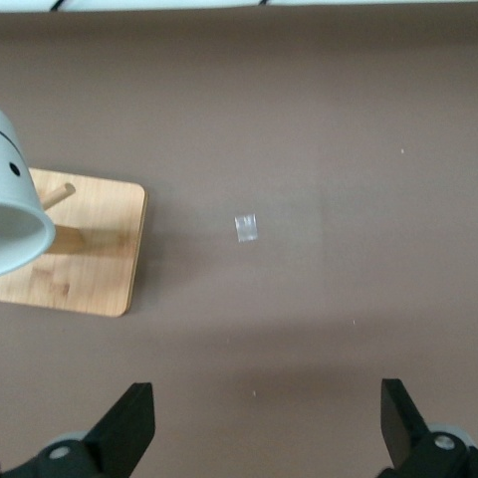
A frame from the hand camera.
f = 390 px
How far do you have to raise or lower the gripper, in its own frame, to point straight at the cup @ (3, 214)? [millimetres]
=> 73 millimetres up.
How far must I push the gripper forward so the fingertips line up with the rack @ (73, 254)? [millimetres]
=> 290 millimetres.
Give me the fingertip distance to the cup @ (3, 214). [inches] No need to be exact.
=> 8 inches.
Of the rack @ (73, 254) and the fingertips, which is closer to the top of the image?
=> The rack @ (73, 254).
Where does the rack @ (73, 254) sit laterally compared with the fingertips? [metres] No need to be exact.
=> 0.25 metres left.
